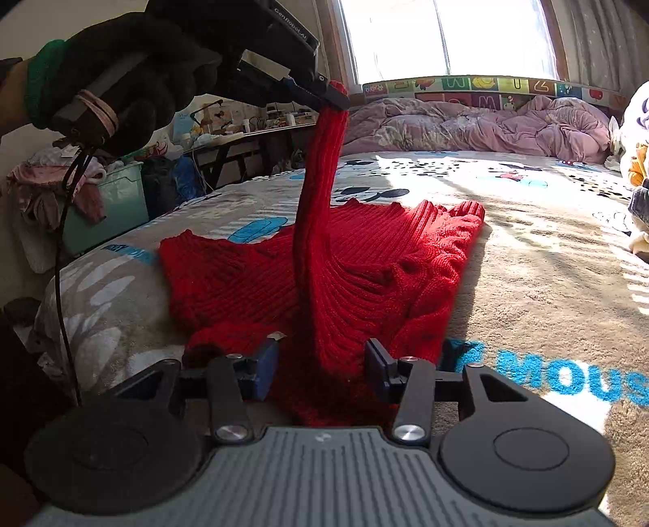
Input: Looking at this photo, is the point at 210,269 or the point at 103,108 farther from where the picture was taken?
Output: The point at 210,269 is the more distant one.
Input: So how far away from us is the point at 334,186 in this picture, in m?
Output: It's roughly 0.728 metres from the lens.
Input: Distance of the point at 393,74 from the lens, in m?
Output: Estimated at 1.607 metres.
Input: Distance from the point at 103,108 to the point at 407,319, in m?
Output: They're about 0.237 metres apart.
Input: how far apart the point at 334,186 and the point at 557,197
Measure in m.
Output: Around 0.519 metres.
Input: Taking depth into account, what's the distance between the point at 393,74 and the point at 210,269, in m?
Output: About 1.910 metres apart.
